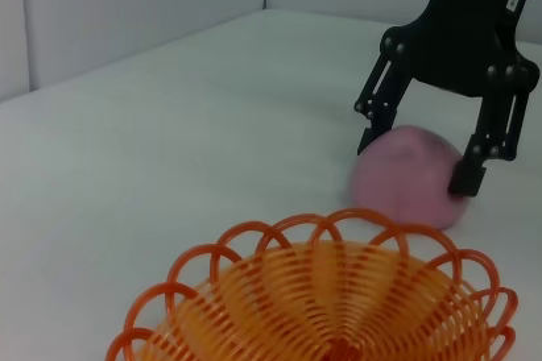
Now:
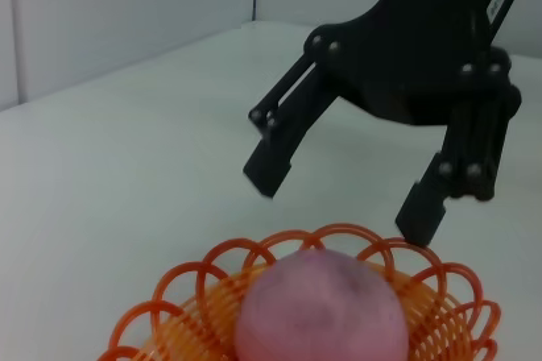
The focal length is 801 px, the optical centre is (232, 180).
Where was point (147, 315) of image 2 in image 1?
[161, 297]
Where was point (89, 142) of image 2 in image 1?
[100, 129]
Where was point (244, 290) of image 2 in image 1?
[258, 273]
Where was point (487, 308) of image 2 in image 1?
[504, 296]
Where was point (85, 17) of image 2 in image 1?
[96, 5]
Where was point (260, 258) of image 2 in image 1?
[274, 242]
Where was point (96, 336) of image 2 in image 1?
[110, 320]
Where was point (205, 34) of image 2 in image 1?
[216, 23]
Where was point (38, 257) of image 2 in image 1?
[51, 242]
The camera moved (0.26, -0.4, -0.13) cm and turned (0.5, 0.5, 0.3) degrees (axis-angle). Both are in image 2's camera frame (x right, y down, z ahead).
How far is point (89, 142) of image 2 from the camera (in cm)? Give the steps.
In image 1: (100, 129)
Lens distortion: small
Corrected for the turn = (100, 129) rotated by (-0.5, -0.5, -0.3) degrees = (93, 137)
Parallax in y = 137 - 142 = -5 px, too small to triangulate
Depth by eye ~ 53.2 cm
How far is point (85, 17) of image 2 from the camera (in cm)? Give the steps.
In image 1: (96, 5)
Lens distortion: small
Corrected for the turn = (96, 5) rotated by (-0.5, -0.5, -0.3) degrees = (88, 13)
Parallax in y = 13 - 17 = -4 px, too small to triangulate
Depth by eye ~ 62.2 cm
